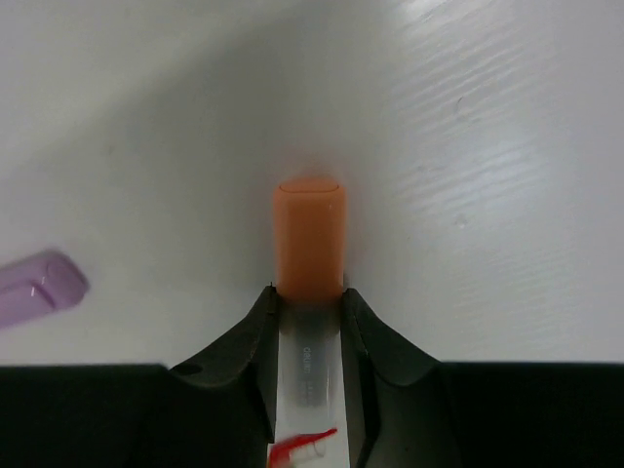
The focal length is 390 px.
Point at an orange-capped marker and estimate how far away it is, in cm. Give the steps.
Position in the image: (310, 234)
Edges: (275, 239), (344, 239)
Apparent size = 344 - 275 = 69 px
Real size ~ 2.2 cm
Depth = focal length * real size / apparent size = 390 * 2.2 / 69 = 12.4 cm
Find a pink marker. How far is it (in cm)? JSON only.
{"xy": [40, 288], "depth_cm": 14.2}
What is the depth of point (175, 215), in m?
0.14
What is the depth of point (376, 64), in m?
0.11
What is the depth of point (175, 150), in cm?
12.7
